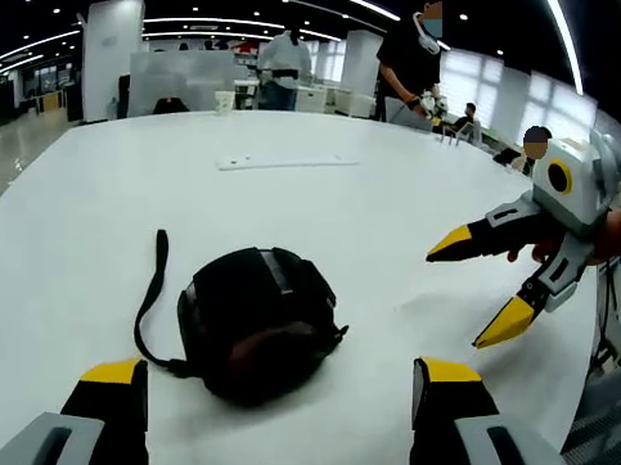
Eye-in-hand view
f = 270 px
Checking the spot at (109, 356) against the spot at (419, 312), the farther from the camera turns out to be the spot at (419, 312).
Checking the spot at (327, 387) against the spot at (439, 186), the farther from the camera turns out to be the spot at (439, 186).
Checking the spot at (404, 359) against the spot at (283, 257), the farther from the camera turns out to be the spot at (404, 359).
